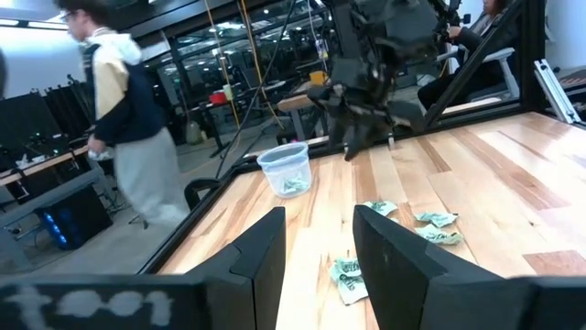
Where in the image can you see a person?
(119,101)

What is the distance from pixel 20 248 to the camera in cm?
263.4

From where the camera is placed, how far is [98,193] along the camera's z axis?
11.214 feet

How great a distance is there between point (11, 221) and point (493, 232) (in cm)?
353.5

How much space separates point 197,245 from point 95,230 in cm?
310.0

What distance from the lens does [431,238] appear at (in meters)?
0.364

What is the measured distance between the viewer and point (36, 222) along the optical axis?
2954mm

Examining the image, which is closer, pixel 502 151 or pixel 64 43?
pixel 502 151

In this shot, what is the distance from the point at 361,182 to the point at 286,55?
3.822 meters

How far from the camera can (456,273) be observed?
5.9 cm

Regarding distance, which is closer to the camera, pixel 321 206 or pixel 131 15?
pixel 321 206

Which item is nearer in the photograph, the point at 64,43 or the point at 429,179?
the point at 429,179

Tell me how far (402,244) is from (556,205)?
1.340ft

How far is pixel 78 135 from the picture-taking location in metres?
3.378

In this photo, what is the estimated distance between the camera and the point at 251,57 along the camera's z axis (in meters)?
4.469

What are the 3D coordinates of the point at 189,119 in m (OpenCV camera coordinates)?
(-1.685, -0.775, 4.728)

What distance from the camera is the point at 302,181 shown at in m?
0.592

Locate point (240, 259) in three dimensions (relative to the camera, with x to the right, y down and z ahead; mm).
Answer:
(-12, 20, 66)
